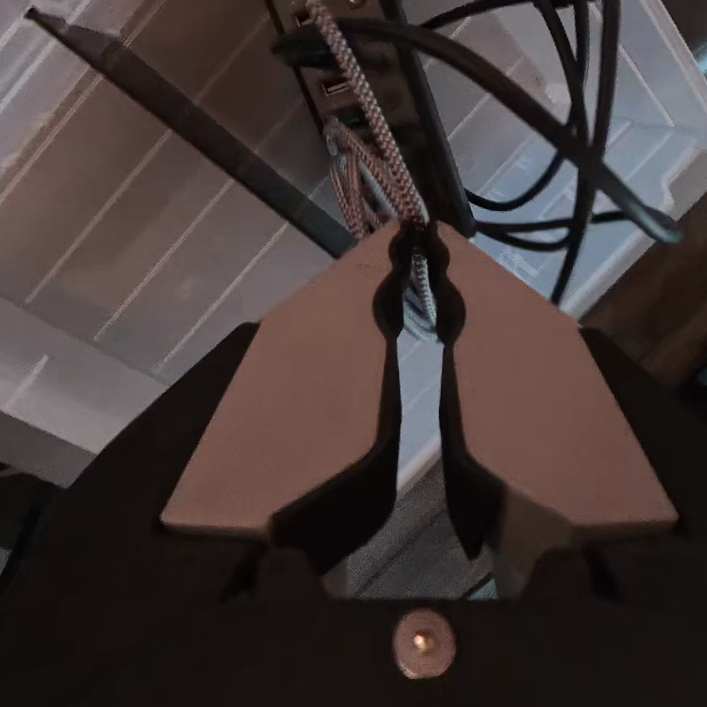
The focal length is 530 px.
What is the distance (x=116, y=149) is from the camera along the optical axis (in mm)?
252

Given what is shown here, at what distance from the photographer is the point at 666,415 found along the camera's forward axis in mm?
75

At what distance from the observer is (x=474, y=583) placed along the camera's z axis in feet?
5.479

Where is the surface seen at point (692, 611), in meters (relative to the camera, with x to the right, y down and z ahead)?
(0.036, 0.026, 0.056)

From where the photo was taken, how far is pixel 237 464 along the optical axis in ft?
0.251

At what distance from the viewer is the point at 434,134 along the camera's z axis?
0.215m

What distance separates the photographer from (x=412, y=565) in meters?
1.586

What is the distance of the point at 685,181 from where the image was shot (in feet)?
0.975

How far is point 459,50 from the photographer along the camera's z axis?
129mm

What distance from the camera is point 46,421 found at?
26.7cm
